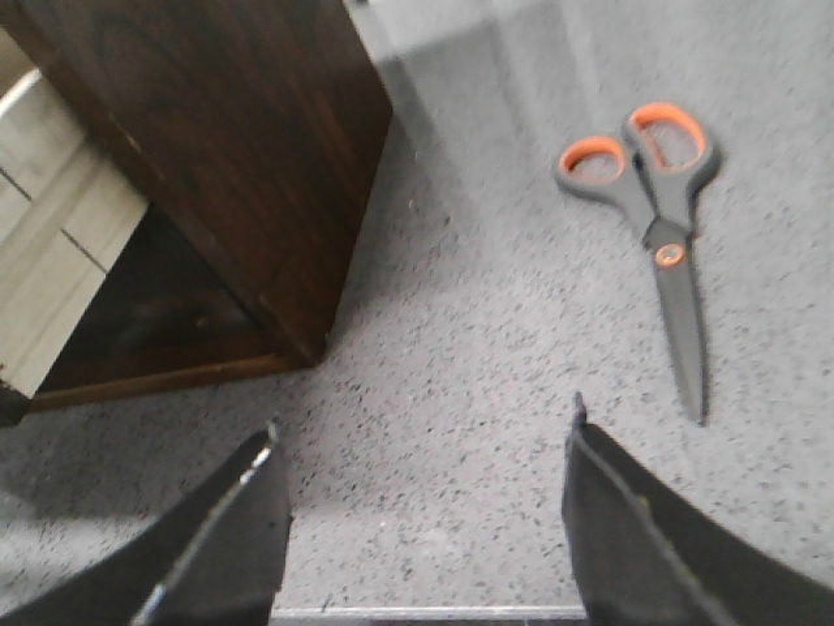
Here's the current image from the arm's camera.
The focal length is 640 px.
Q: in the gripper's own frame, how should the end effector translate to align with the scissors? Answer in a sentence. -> To line the gripper up with the scissors, it should move 11.4 cm right and 1.2 cm up.
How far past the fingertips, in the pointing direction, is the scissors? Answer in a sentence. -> The forward offset of the scissors from the gripper's fingertips along the tool axis is 20.8 cm.
